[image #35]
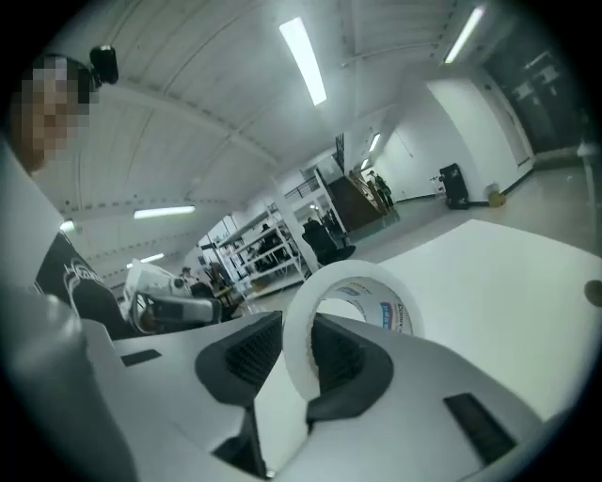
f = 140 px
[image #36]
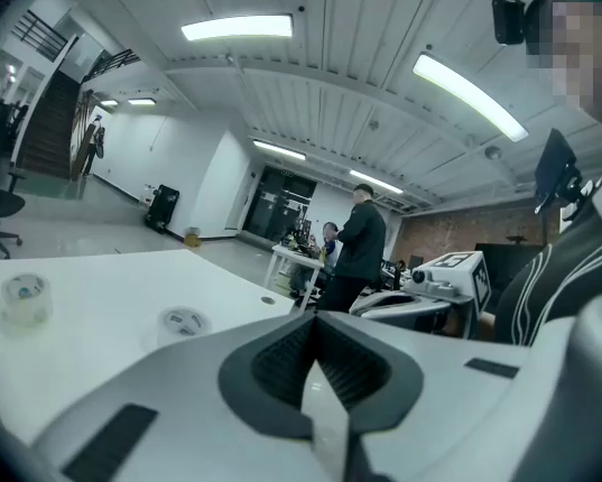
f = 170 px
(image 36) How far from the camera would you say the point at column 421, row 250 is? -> The point at column 421, row 250 sits 2.98 meters from the camera.
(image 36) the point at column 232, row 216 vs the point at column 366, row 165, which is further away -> Of the point at column 232, row 216 and the point at column 366, row 165, the more distant from the viewpoint is the point at column 232, row 216.
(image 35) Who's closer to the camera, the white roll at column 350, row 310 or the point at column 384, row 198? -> Weighing the white roll at column 350, row 310 against the point at column 384, row 198 for camera distance, the nearer is the white roll at column 350, row 310.
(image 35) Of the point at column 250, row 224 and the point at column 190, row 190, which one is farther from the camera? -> Comparing the point at column 190, row 190 with the point at column 250, row 224, the object at greater depth is the point at column 250, row 224.
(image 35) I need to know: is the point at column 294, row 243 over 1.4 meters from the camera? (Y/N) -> Y
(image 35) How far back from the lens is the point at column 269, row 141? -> From the lens, the point at column 269, row 141 is about 2.11 meters away.
